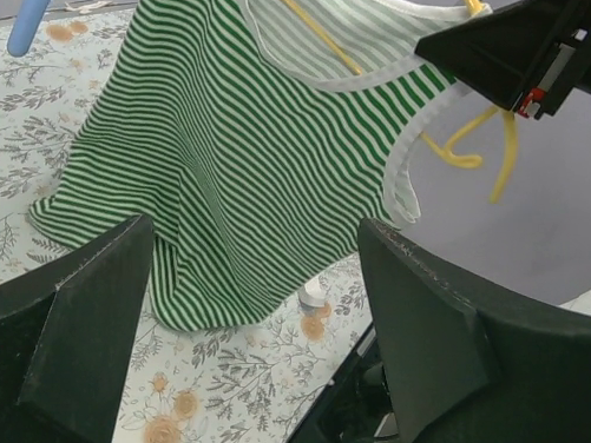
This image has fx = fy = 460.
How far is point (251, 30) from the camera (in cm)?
38.5
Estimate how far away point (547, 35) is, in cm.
26.2
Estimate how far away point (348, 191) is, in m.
0.392
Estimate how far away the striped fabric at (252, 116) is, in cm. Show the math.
True size ≈ 30.0 cm
Endpoints: (122, 49), (415, 201)
Size in the image = √((415 − 122)² + (201 − 49)²) = 330 px
Distance from the camera = focal length × true size ÷ size in the image = 460 × 30.0 ÷ 330 = 41.8 cm
